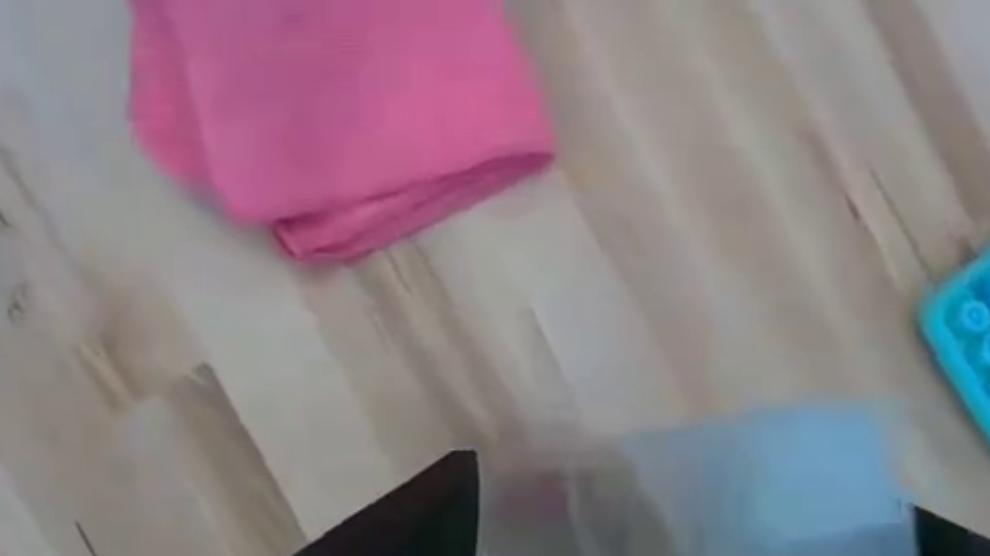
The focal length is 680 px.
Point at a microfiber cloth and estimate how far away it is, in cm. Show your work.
Pixel: (337, 108)
Opposite edges: (135, 127), (548, 127)
Size in pixels = 548 − 135 = 413 px
True size ≈ 16.3 cm
Depth = focal length × true size / size in pixels = 680 × 16.3 / 413 = 26.8 cm
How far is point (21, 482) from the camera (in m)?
0.266
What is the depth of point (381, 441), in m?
0.293
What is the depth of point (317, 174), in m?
0.273
